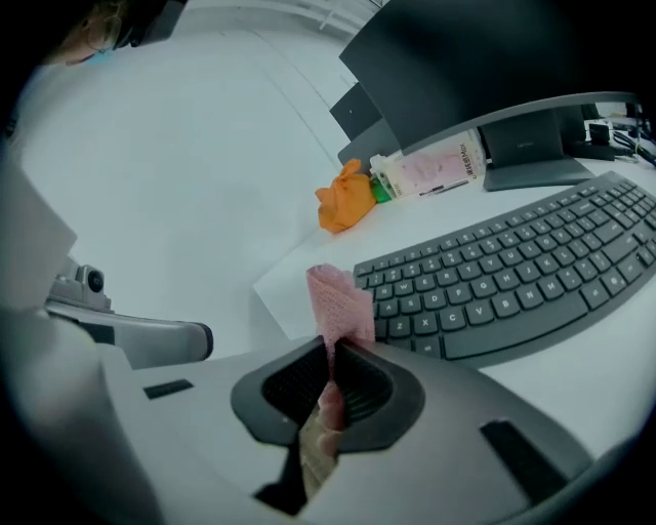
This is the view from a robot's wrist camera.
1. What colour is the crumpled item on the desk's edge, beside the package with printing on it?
Orange
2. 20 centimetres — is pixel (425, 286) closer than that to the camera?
yes
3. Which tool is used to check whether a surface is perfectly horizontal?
A spirit level
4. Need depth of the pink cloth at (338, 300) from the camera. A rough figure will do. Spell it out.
ten centimetres
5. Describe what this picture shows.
A gripper holds a piece of pink cloth near a white desk with a keyboard, a monitor, a crumpled cloth and a printed package on it.
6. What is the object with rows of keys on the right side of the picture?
It is a dark grey computer keyboard.
